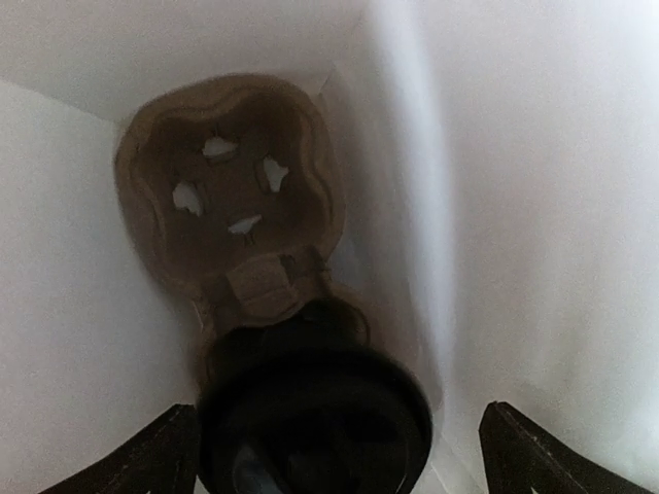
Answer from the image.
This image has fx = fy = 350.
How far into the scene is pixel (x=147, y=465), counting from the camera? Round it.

The z-distance from the camera to pixel (x=147, y=465) is 7 cm.

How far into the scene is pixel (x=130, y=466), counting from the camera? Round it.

The z-distance from the camera to pixel (x=130, y=466) is 6 cm.

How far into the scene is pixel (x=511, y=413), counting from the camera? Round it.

The z-distance from the camera to pixel (x=511, y=413) is 8 cm.

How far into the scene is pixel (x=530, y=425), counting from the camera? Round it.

The z-distance from the camera to pixel (x=530, y=425) is 7 cm.

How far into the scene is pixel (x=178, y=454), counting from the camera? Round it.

The z-distance from the camera to pixel (x=178, y=454) is 8 cm.

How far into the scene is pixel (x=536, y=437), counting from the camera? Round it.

The z-distance from the camera to pixel (x=536, y=437) is 7 cm.

